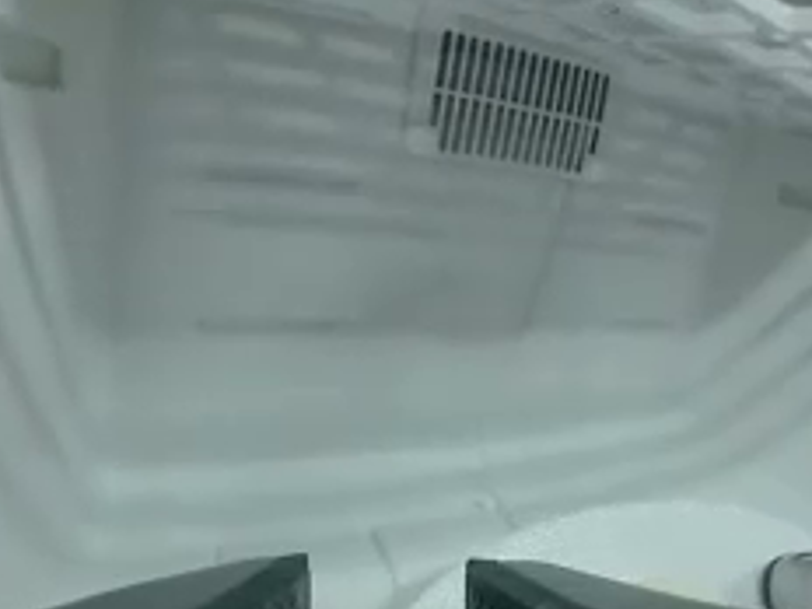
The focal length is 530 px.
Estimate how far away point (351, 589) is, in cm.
17.8
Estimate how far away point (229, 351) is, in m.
0.206
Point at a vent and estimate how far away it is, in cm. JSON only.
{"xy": [505, 96], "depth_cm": 20.7}
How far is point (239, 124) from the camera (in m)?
0.176
